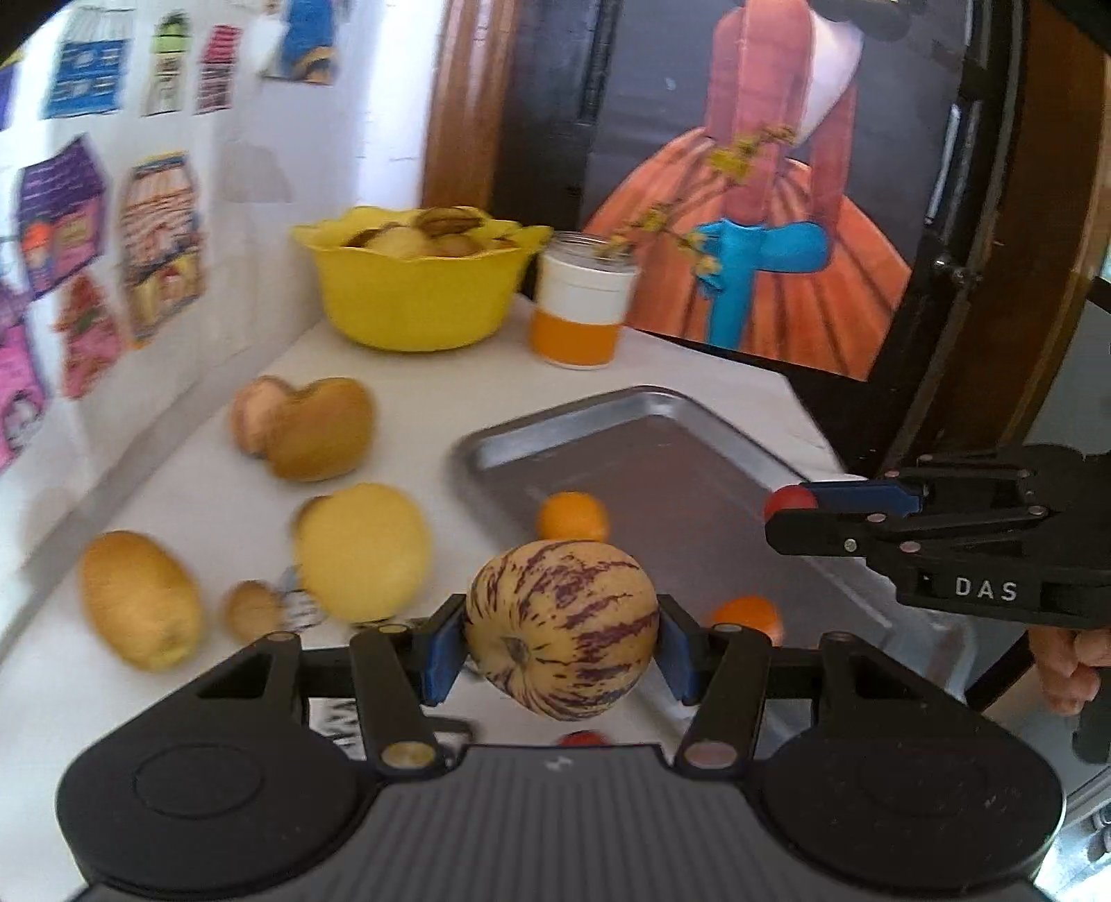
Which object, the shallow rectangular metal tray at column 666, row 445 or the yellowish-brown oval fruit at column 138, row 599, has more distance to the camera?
the shallow rectangular metal tray

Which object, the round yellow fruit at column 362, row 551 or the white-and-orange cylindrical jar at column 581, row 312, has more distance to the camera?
the white-and-orange cylindrical jar

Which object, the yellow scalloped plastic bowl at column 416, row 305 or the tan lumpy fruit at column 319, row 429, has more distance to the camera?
the yellow scalloped plastic bowl

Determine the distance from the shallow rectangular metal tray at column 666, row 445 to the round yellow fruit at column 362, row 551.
approx. 8.9in

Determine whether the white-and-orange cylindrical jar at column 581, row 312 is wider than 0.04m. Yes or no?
yes

